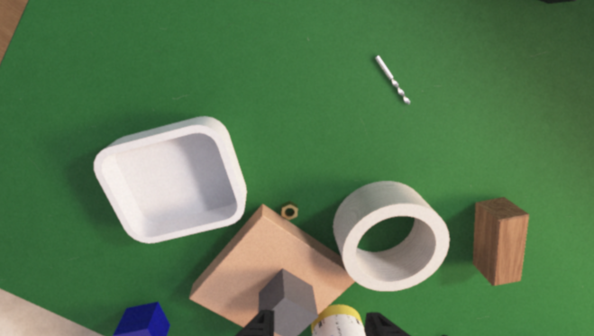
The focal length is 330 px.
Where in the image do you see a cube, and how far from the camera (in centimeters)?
[288, 304], 30.2 centimeters

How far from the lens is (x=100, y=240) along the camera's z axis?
0.33m

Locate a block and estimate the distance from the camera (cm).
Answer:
(499, 240), 32.8 cm

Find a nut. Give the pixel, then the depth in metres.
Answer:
(291, 213), 0.336 metres

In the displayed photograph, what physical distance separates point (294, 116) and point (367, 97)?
68 millimetres

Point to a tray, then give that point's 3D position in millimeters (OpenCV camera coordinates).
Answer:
(173, 179), at (-122, 12, 311)

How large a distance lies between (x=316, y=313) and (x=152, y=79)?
264mm

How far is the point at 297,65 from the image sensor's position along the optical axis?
0.28 metres

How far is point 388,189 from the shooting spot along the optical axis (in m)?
0.32

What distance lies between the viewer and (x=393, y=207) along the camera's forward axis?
292 millimetres

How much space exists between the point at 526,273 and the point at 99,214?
488 millimetres

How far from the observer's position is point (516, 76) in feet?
1.01

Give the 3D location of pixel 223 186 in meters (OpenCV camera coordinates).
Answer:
(-0.074, 0.018, 0.318)

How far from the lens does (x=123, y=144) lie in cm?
26.5

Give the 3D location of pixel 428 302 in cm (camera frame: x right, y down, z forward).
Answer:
(16.0, 16.6, 40.5)

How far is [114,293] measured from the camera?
36.0cm

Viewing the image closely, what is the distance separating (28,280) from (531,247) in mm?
571

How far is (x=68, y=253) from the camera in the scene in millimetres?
334

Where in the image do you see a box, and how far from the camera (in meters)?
(262, 262), 0.332 meters
